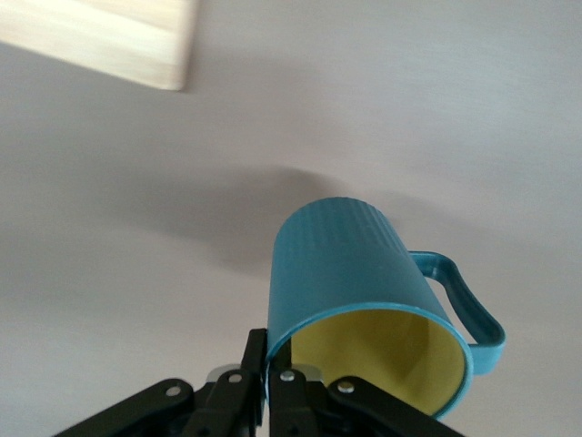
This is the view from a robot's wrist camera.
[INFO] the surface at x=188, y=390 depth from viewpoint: 11 cm
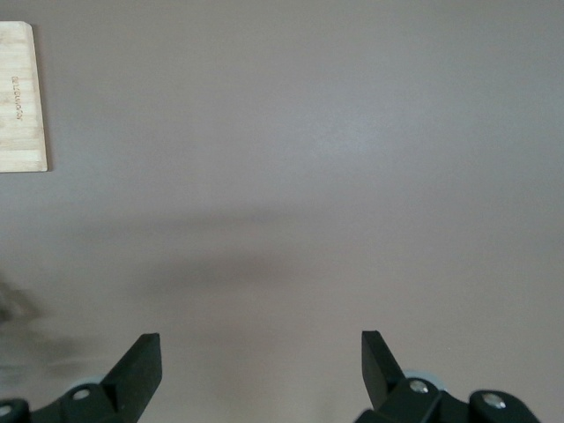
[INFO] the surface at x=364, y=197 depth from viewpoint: 59 cm
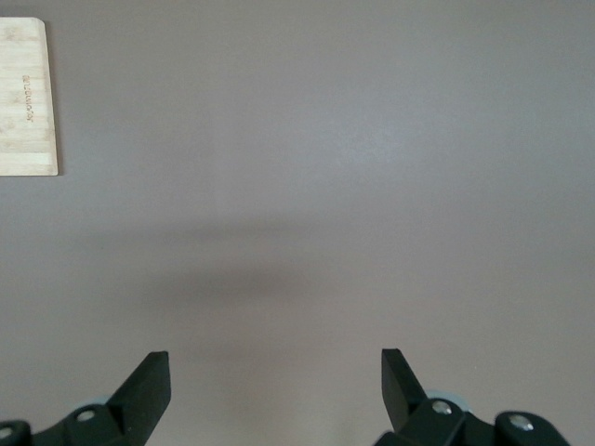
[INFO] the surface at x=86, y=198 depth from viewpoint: 60 cm
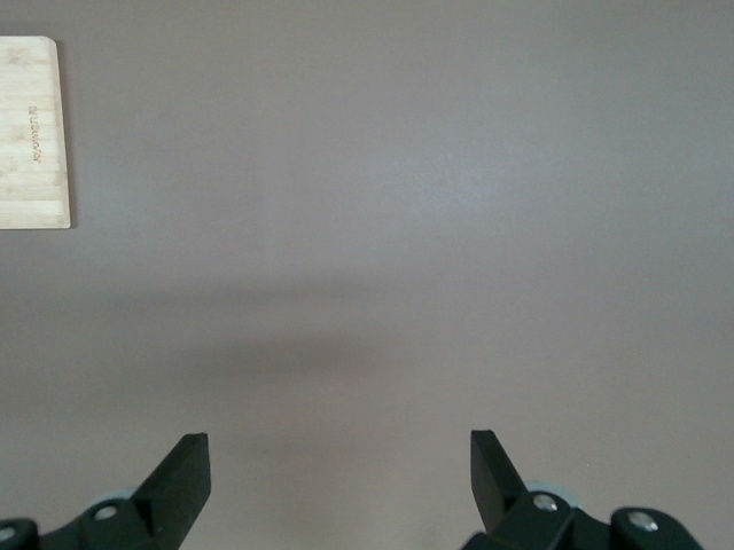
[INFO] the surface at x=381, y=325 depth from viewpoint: 60 cm
